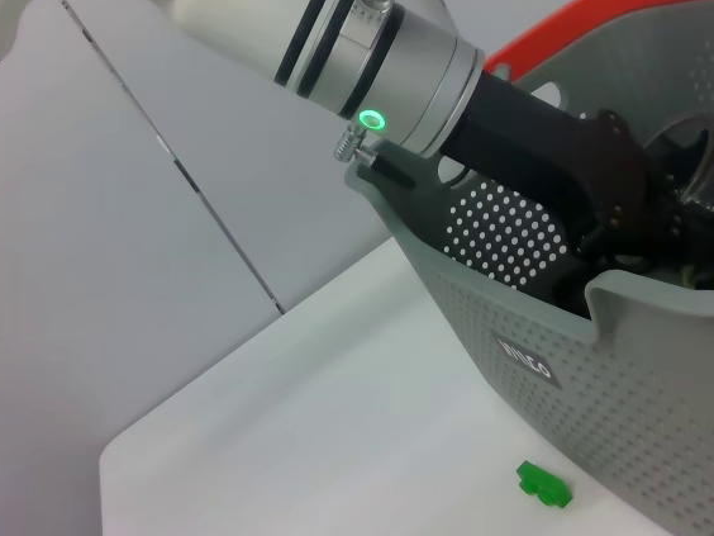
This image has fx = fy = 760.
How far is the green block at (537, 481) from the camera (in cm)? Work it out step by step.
Real size ≈ 3.5 cm
Edge pixels: (517, 470), (570, 501)
Size in the image = √((570 - 517)² + (501 - 470)²) = 61 px
Distance from the camera = focal length · real size / size in the image = 760 · 3.5 / 61 = 43.6 cm
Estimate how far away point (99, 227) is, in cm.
76.7
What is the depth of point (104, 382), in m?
0.808
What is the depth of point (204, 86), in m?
0.775
